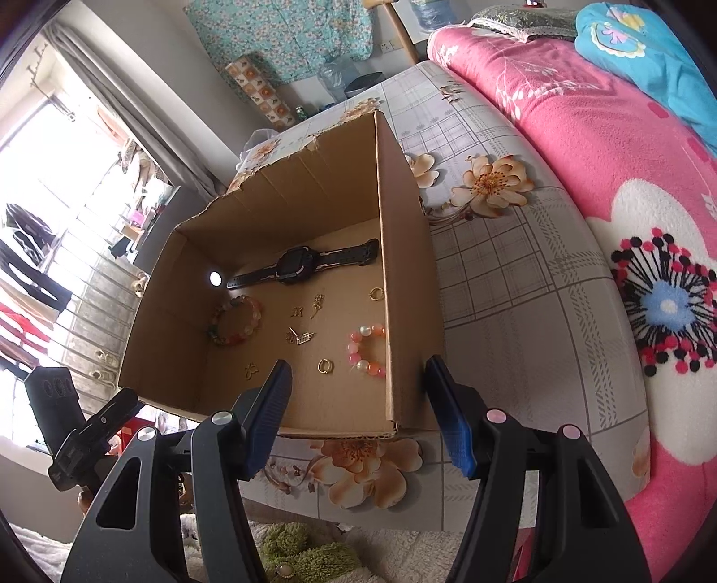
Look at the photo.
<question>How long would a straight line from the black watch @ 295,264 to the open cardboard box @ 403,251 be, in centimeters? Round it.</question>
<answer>18 cm</answer>
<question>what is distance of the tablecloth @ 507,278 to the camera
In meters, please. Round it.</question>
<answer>0.18 m</answer>
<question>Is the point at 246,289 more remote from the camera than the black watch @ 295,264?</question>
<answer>yes</answer>
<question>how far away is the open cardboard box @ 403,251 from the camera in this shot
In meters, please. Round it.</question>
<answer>0.14 m</answer>
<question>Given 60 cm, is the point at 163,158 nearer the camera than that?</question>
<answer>no</answer>
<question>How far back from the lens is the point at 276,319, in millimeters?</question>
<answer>288 mm</answer>
